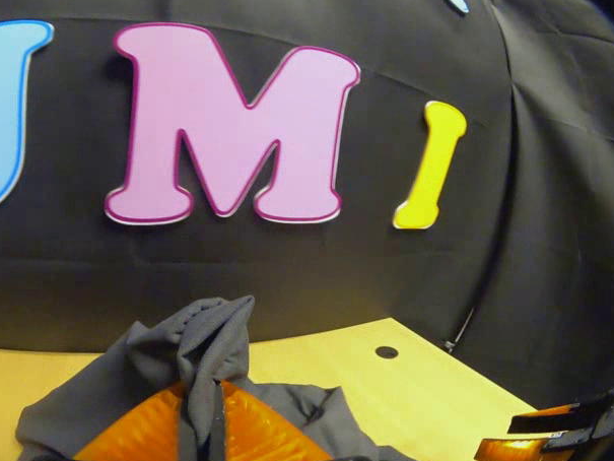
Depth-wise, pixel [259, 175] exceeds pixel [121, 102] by 130 millimetres.
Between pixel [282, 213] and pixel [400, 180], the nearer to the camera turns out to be pixel [282, 213].
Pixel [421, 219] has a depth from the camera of 673 millimetres.
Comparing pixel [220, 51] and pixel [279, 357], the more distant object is pixel [279, 357].
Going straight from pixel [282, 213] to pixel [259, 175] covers 79 millimetres.
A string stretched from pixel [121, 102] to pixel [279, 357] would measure 557 millimetres.
